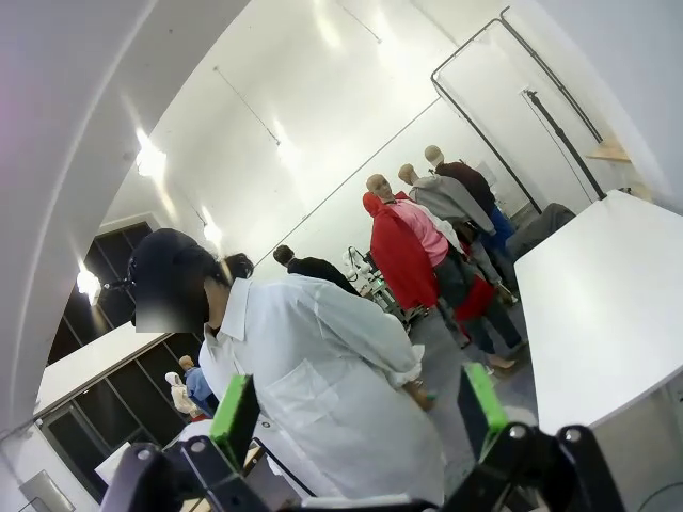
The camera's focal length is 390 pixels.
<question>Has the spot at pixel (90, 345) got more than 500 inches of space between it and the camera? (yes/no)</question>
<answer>No.</answer>
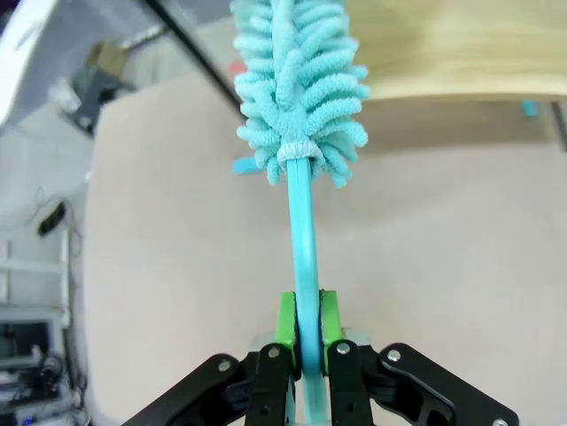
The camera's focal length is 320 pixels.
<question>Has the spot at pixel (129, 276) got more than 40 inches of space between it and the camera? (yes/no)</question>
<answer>No.</answer>
